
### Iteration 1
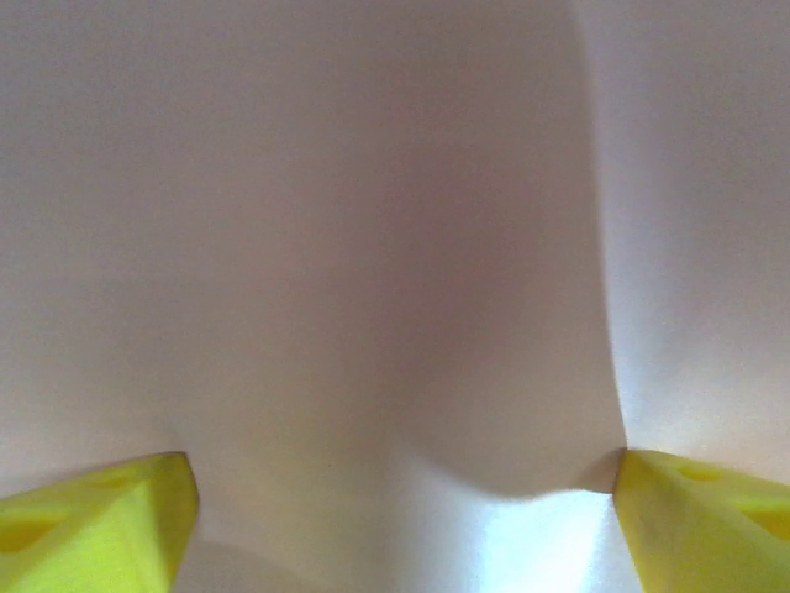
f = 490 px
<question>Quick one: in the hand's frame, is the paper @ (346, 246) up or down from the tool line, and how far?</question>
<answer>Up 4.5 centimeters.</answer>

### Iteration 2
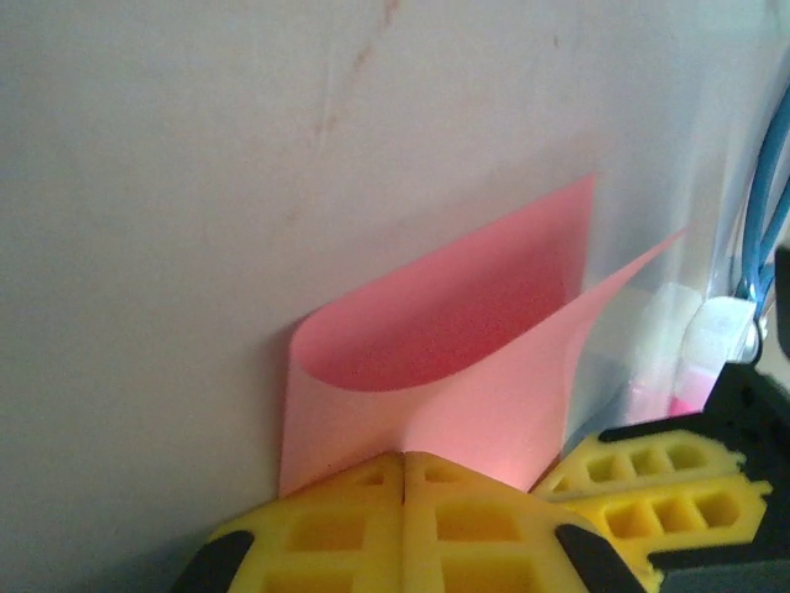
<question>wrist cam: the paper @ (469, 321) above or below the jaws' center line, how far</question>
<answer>Up 2.5 centimeters.</answer>
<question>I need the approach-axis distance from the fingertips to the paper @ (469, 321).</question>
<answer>1.7 centimeters.</answer>

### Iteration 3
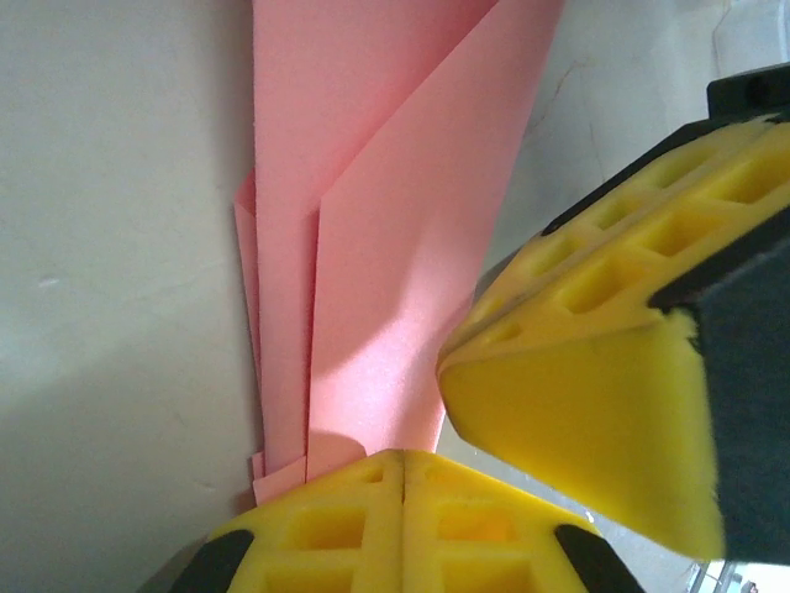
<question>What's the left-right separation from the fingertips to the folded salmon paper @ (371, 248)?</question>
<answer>Left 0.6 centimeters.</answer>
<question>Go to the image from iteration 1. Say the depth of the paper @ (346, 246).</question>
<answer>7.8 centimeters.</answer>
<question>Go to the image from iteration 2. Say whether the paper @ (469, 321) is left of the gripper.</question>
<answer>No.</answer>
